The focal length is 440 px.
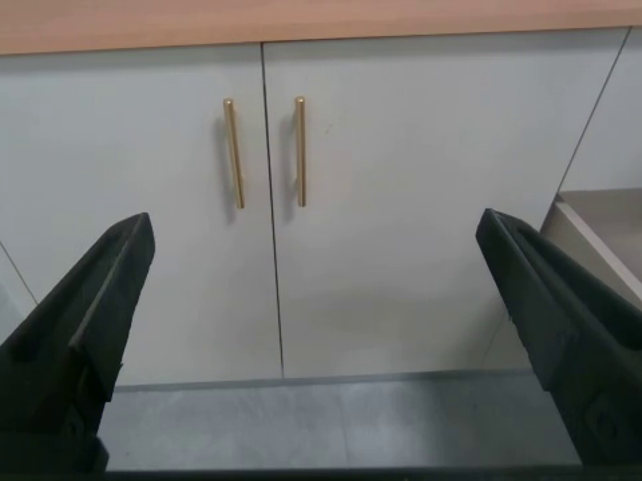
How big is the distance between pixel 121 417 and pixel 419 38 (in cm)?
97.2

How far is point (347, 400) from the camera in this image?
3.340 feet

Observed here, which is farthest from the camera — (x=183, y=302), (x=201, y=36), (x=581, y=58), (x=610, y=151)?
(x=183, y=302)

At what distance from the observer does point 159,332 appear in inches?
30.79

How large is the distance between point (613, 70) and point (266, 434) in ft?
2.912

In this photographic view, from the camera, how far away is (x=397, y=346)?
885mm

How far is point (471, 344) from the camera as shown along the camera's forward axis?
35.40 inches

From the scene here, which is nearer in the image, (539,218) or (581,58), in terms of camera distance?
(581,58)

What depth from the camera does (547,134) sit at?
23.24 inches

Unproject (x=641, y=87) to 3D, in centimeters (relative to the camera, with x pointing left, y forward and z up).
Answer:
(-39.3, 56.3, 18.8)

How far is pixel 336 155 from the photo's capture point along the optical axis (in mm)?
578

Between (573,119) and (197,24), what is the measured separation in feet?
1.562

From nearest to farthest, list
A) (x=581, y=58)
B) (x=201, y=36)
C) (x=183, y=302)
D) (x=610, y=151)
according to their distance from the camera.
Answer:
(x=201, y=36), (x=581, y=58), (x=610, y=151), (x=183, y=302)

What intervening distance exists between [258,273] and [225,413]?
45.4cm

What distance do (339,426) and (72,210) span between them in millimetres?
712

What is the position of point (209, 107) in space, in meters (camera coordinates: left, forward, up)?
(0.134, 0.515, 0.159)

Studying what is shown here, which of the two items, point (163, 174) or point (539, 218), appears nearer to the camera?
point (163, 174)

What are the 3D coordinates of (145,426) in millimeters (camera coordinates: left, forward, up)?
(398, 949, -423)

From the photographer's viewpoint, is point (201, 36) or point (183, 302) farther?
point (183, 302)

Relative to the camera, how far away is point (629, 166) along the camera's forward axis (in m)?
0.643

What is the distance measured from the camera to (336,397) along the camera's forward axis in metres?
1.023

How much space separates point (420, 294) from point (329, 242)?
0.213 meters

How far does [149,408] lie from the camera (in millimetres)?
981
